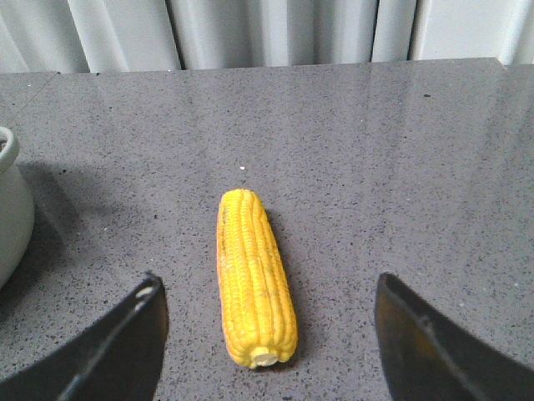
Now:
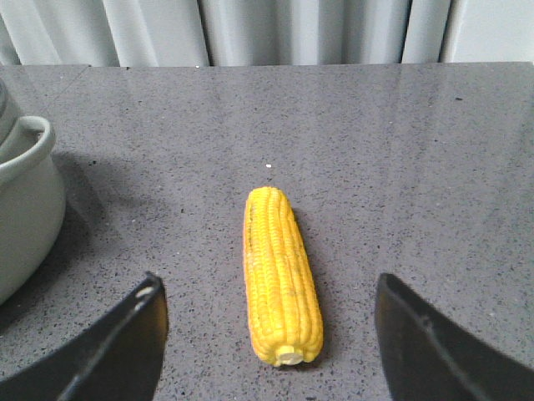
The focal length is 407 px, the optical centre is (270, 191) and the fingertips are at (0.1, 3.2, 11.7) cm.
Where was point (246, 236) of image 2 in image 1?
[219, 240]
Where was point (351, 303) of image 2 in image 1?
[326, 301]
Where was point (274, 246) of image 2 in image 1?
[247, 248]
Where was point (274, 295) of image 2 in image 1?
[247, 297]
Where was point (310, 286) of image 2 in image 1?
[284, 286]
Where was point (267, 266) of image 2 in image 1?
[240, 269]
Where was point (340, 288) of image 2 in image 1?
[314, 287]
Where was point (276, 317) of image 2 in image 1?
[249, 318]
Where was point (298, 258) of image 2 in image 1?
[271, 259]
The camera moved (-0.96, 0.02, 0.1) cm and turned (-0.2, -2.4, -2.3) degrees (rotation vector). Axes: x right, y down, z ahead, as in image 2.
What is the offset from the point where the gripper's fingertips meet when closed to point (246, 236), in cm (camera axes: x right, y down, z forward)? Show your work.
Same point in image 1: (219, 240)
Lens distortion: small
Corrected for the turn = (219, 240) rotated by (0.2, 2.4, 2.3) degrees = (234, 237)
Disparity in x = 234 - 246 = -12 px
Pixels from centre = 234 - 270 = -36 px
Depth = (focal length * move right - pixels from centre * move ahead) / disparity = (407 * (-0.96) - (-36) * 0.1) / (-12) = (-390.72 - (-3.6)) / (-12) = -387.12 / (-12) = 32.3 cm
Right of the camera = (x - centre x) * depth / focal length = (246 - 270) * 32.3 / 407 = -1.9 cm
Down from the camera = (y - centre y) * depth / focal length = (236 - 191) * 32.3 / 407 = 3.6 cm
Offset = (right, down, depth) - fingertips = (-1.9, 3.6, 32.3) - (0.1, 3.2, 11.7) = (-2.0, 0.4, 20.6) cm
Would the fingertips close on that exact spot? no
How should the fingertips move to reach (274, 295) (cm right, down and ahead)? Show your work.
Same point in image 1: (247, 297)
Lens distortion: small
Corrected for the turn = (247, 297) rotated by (0.2, 2.4, 2.3) degrees = (260, 295)
Disparity in x = 260 - 274 = -14 px
Pixels from centre = 260 - 270 = -10 px
Depth = (focal length * move right - pixels from centre * move ahead) / disparity = (407 * (-0.96) - (-10) * 0.1) / (-14) = (-390.72 - (-1)) / (-14) = -389.72 / (-14) = 27.8 cm
Right of the camera = (x - centre x) * depth / focal length = (274 - 270) * 27.8 / 407 = 0.3 cm
Down from the camera = (y - centre y) * depth / focal length = (295 - 191) * 27.8 / 407 = 7.1 cm
Offset = (right, down, depth) - fingertips = (0.3, 7.1, 27.8) - (0.1, 3.2, 11.7) = (0.2, 3.9, 16.1) cm
Would the fingertips close on that exact spot? no
